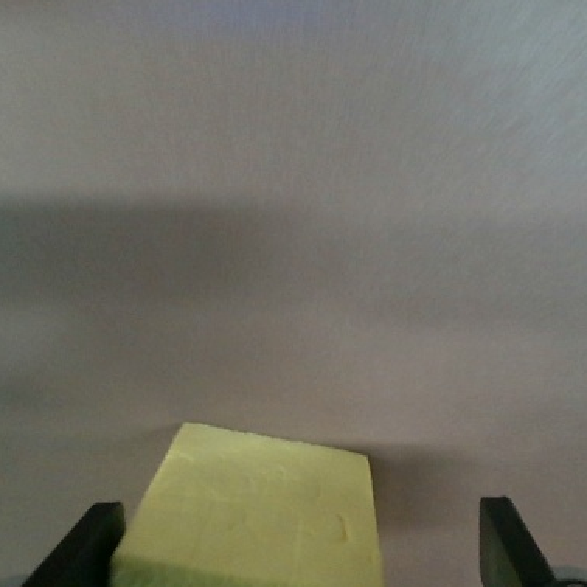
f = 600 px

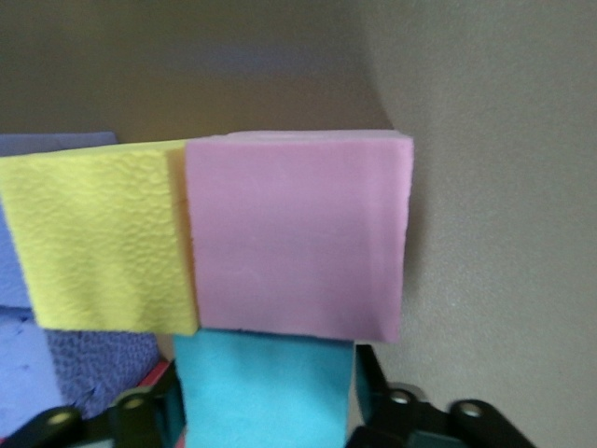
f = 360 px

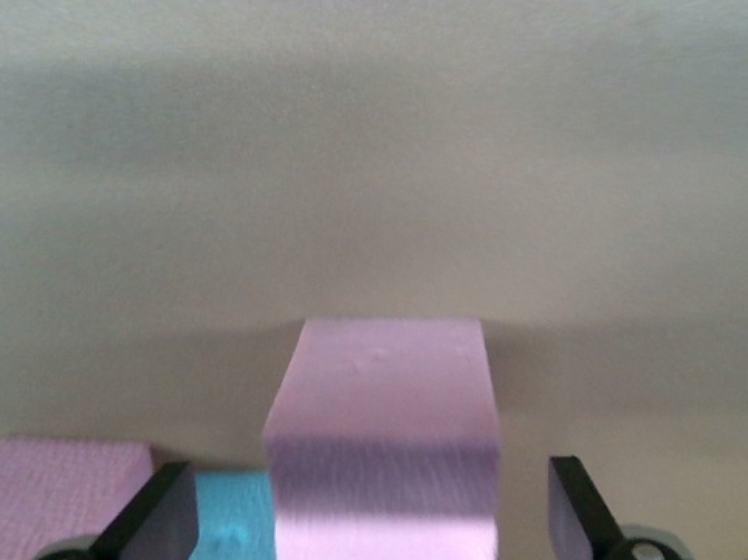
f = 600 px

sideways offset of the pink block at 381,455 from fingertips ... 0.003 metres right.
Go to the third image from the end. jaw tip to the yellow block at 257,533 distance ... 0.023 metres.
